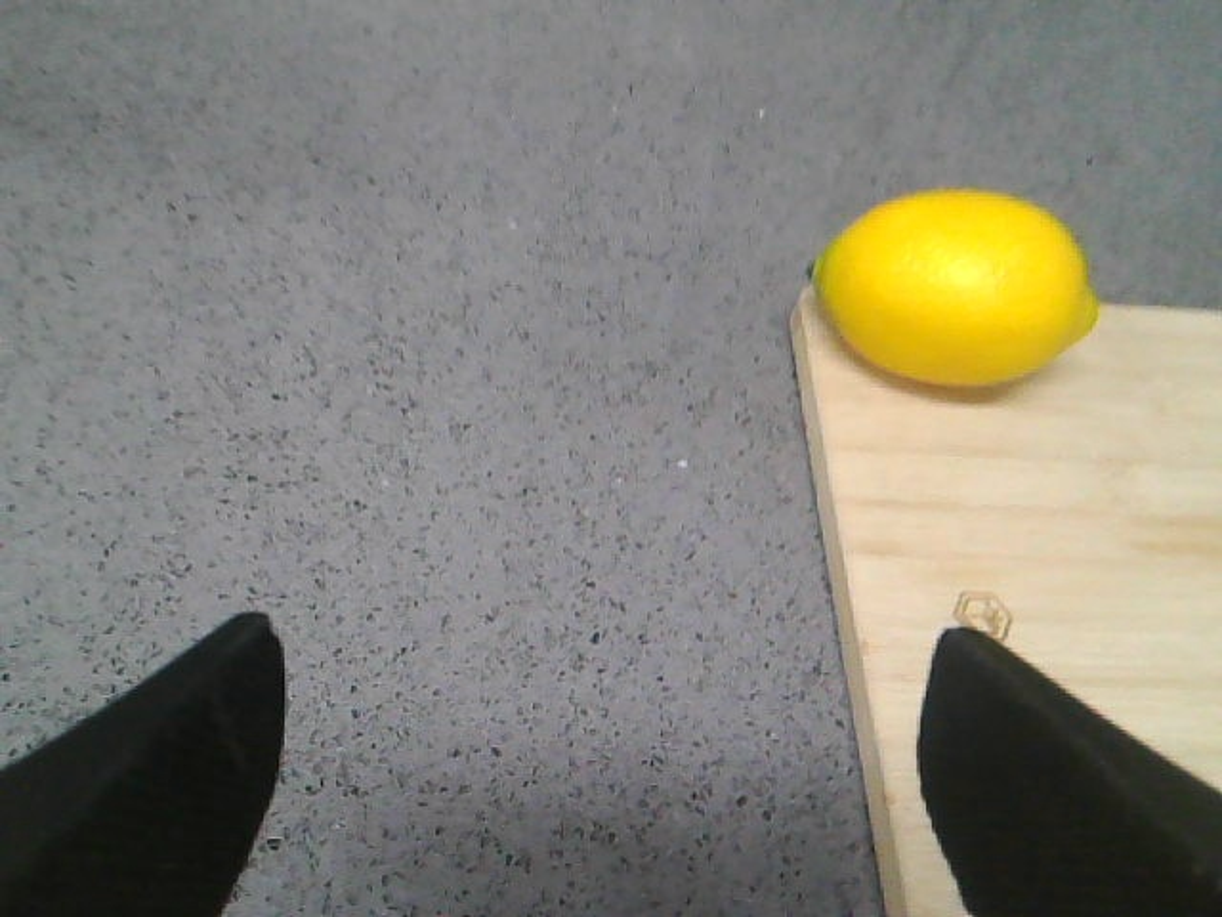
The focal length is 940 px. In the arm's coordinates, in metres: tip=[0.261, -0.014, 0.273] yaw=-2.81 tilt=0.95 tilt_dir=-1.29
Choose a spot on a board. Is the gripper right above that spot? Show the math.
Board: at (1041, 511)
Where the gripper would land: (542, 885)
Offset right in the picture ≈ 0.159 m
Offset up in the picture ≈ 0.114 m
Picture right, in the arm's axes = (cos(yaw), sin(yaw)) = (cos(-2.81), sin(-2.81)) = (-0.946, -0.326)
Picture up, in the arm's axes = (-sin(yaw), cos(yaw)) = (0.326, -0.946)
Move = offset right × picture right + offset up × picture up = 0.159 × (-0.946, -0.326) + 0.114 × (0.326, -0.946) = (-0.113, -0.160) m
Target = tip + move = (0.261, -0.014) + (-0.113, -0.160) = (0.148, -0.174) m
Length of the move = √((-0.113)² + (-0.160)²) = 0.196 m
Lined up (within 0.02 m)? 0.196 ≥ 0.02, so no
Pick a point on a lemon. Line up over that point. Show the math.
Lemon: at (951, 285)
Where the gripper would land: (542, 885)
Offset right in the picture ≈ 0.116 m
Offset up in the picture ≈ 0.163 m
Picture right, in the arm's axes = (cos(yaw), sin(yaw)) = (cos(-2.81), sin(-2.81)) = (-0.946, -0.326)
Picture up, in the arm's axes = (-sin(yaw), cos(yaw)) = (0.326, -0.946)
Move = offset right × picture right + offset up × picture up = 0.116 × (-0.946, -0.326) + 0.163 × (0.326, -0.946) = (-0.057, -0.192) m
Target = tip + move = (0.261, -0.014) + (-0.057, -0.192) = (0.204, -0.206) m
Length of the move = √((-0.057)² + (-0.192)²) = 0.200 m
Lined up to begin with (within 0.02 m)? 0.200 ≥ 0.02, so no
